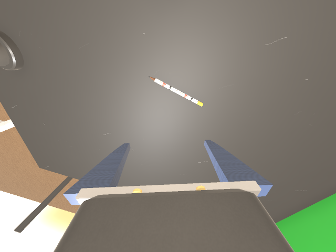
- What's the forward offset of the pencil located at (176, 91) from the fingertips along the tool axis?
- That'd be 18.7 cm.
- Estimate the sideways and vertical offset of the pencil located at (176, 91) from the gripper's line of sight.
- Translate 2.8 cm right and 0.9 cm up.
